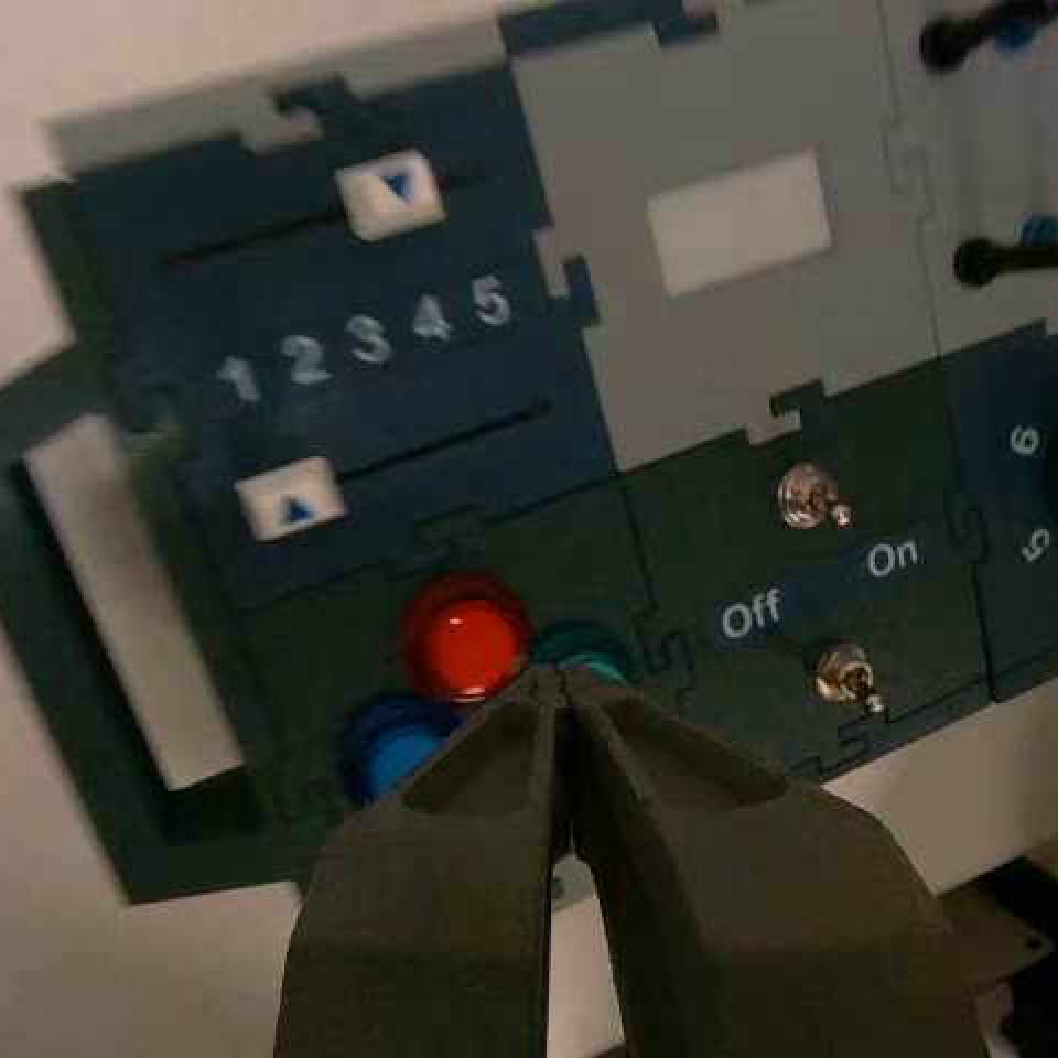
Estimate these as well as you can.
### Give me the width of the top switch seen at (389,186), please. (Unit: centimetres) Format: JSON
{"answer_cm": 2.0}

